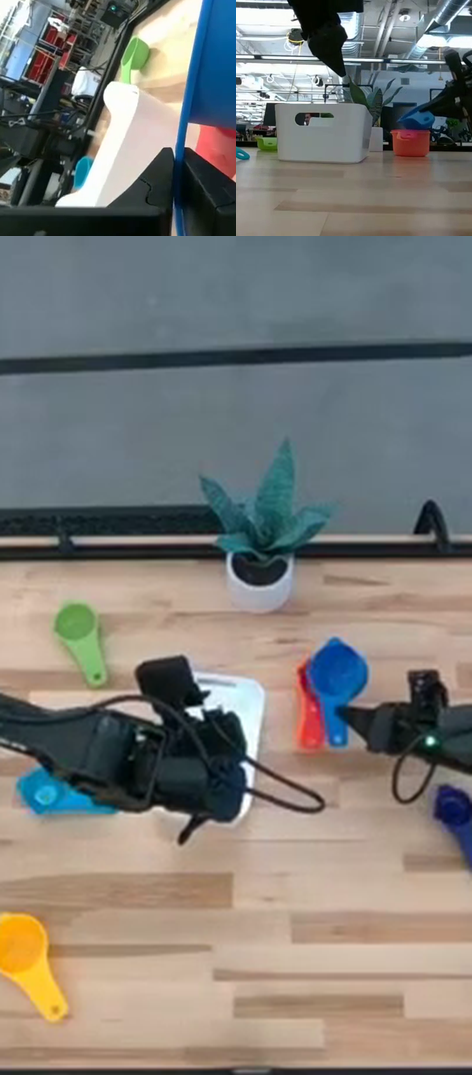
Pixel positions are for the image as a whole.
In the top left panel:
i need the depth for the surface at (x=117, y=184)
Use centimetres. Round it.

approximately 21 centimetres

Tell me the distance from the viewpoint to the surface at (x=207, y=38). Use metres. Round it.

approximately 0.08 metres

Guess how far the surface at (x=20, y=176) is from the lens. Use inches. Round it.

approximately 42 inches

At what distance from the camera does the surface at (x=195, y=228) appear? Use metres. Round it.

approximately 0.07 metres

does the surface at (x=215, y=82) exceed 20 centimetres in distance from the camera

nope

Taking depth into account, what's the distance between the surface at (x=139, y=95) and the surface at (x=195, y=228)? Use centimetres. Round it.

approximately 15 centimetres

